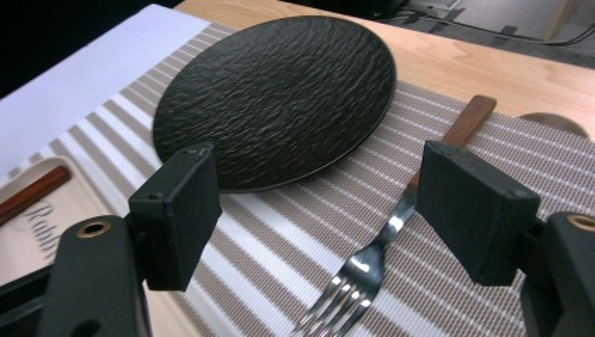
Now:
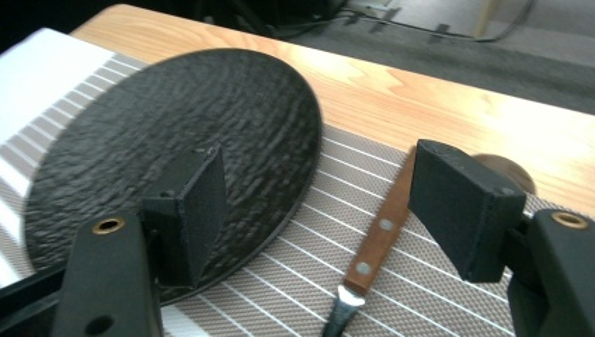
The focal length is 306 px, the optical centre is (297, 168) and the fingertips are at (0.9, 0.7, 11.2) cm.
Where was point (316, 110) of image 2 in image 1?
[391, 62]
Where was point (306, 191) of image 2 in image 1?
[377, 127]
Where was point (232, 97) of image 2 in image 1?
[315, 55]
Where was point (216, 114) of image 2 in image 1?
[302, 67]
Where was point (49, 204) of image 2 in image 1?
[170, 124]
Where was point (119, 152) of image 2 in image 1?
[222, 92]
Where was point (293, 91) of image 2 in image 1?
[371, 49]
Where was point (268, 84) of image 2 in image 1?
[348, 44]
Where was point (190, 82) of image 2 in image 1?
[279, 42]
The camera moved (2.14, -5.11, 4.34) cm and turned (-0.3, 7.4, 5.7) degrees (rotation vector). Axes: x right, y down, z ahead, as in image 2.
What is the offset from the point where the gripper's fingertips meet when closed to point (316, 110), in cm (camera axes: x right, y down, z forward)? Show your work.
Same point in image 1: (391, 62)
Lens distortion: small
Without the rotation = (391, 62) rotated by (0.3, -7.4, -5.7) degrees = (339, 57)
Parallax in y = 57 − 110 = -53 px
Pixels from centre = 57 − 168 = -111 px
Depth = (focal length × move down − pixels from centre × move ahead) / parallax = (306 × (-5.11) − (-111) × 4.34) / (-53) = (-1563.66 − (-481.74)) / (-53) = -1081.92 / (-53) = 20.4 cm
Right of the camera = (x − centre x) × depth / focal length = (316 − 297) × 20.4 / 306 = 1.3 cm
Down from the camera = (y − centre y) × depth / focal length = (110 − 168) × 20.4 / 306 = -3.9 cm
From the fingertips = (right, down, depth) − fingertips = (1.3, -3.9, 20.4) − (0.9, 0.7, 11.2) = (0.4, -4.6, 9.2) cm
Would the fingertips close on that exact spot? no
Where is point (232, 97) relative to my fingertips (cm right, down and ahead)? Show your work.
Same point in image 1: (315, 55)
Lens distortion: small
Without the rotation = (315, 55) rotated by (0.3, -7.4, -5.7) degrees = (264, 54)
Parallax in y = 54 − 97 = -43 px
Pixels from centre = 54 − 168 = -114 px
Depth = (focal length × move down − pixels from centre × move ahead) / parallax = (306 × (-5.11) − (-114) × 4.34) / (-43) = (-1563.66 − (-494.76)) / (-43) = -1068.9 / (-43) = 24.9 cm
Right of the camera = (x − centre x) × depth / focal length = (232 − 297) × 24.9 / 306 = -5.3 cm
Down from the camera = (y − centre y) × depth / focal length = (97 − 168) × 24.9 / 306 = -5.8 cm
From the fingertips = (right, down, depth) − fingertips = (-5.3, -5.8, 24.9) − (0.9, 0.7, 11.2) = (-6.2, -6.5, 13.7) cm
Would the fingertips close on that exact spot? no
